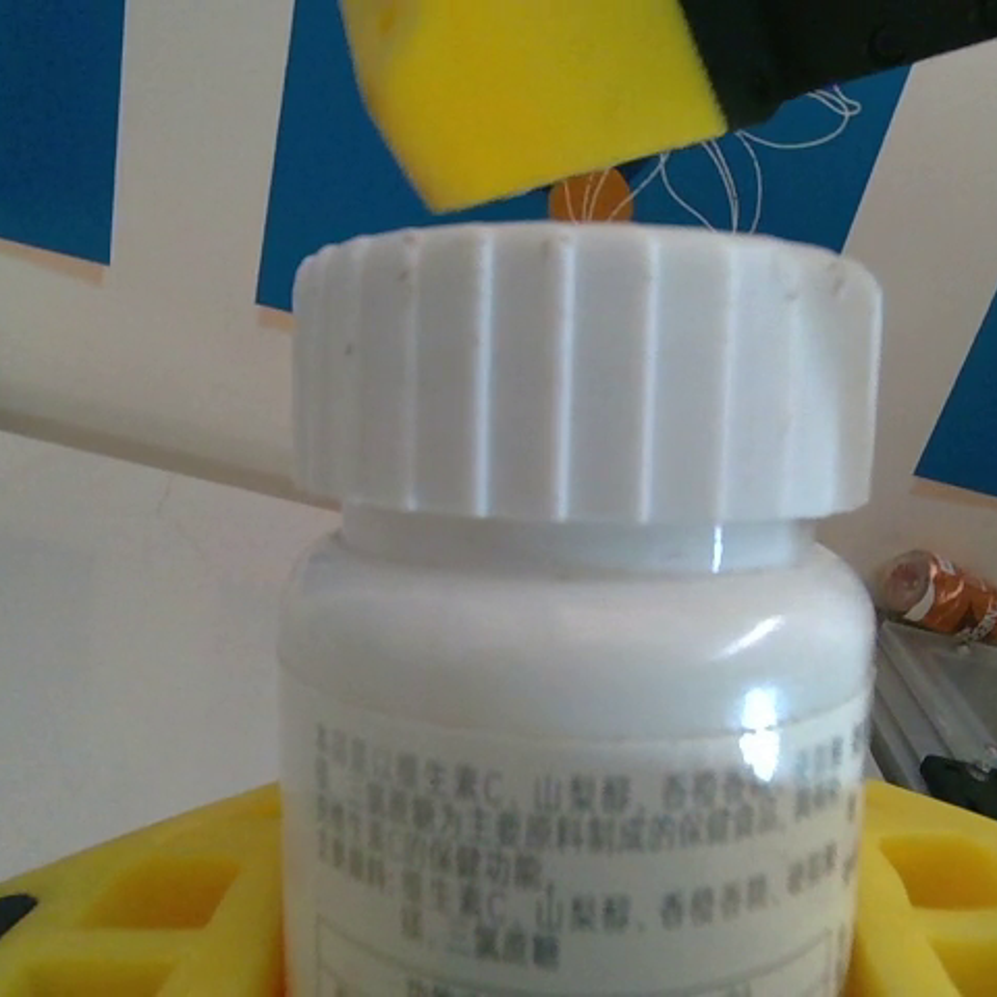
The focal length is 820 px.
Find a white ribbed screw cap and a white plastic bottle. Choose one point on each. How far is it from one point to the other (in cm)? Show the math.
White ribbed screw cap: pixel (584, 374), depth: about 4.4 cm
White plastic bottle: pixel (574, 709), depth: about 4.8 cm
Offset across the image: about 1.9 cm
Depth offset = 4.8 - 4.4 = 0.4 cm
Total distance = sqrt(offset across the image^2 + depth offset^2) = sqrt(1.9^2 + 0.4^2) = 1.9 cm
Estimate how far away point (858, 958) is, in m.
0.059
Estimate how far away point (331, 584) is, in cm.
5.6
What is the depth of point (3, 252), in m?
0.605
